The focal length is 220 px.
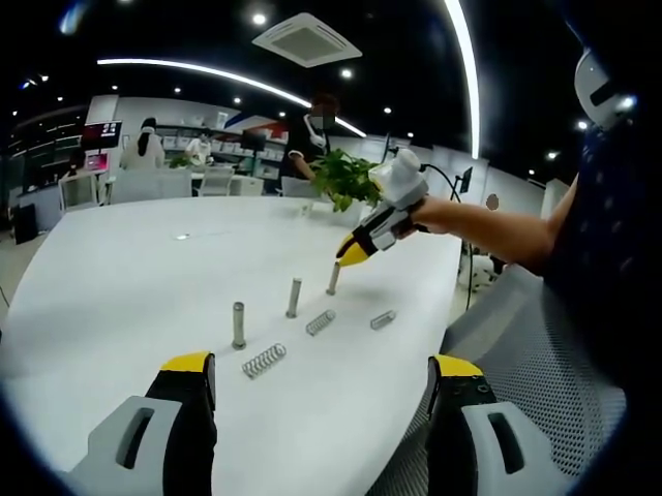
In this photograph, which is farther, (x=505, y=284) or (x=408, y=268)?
(x=408, y=268)

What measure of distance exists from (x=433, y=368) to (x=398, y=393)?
0.476ft

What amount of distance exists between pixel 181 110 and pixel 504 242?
5.52 m

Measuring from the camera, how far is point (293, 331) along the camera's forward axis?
26.7 centimetres

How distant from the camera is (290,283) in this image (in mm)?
383

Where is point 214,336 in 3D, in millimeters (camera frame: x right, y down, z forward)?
(-132, 93, 220)

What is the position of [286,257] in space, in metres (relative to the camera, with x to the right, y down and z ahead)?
(-0.093, 0.003, 0.487)

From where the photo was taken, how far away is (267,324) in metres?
0.27

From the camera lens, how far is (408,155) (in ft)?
0.87

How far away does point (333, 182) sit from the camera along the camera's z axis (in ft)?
2.80

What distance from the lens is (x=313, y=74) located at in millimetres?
2926

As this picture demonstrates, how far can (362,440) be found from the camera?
138 millimetres

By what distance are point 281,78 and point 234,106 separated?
1.73 metres

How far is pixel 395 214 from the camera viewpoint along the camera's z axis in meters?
0.31

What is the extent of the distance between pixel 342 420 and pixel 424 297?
350 millimetres

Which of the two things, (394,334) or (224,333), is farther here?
(394,334)

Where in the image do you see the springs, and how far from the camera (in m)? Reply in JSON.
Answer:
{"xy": [264, 360], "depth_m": 0.207}

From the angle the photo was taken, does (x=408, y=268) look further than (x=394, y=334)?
Yes
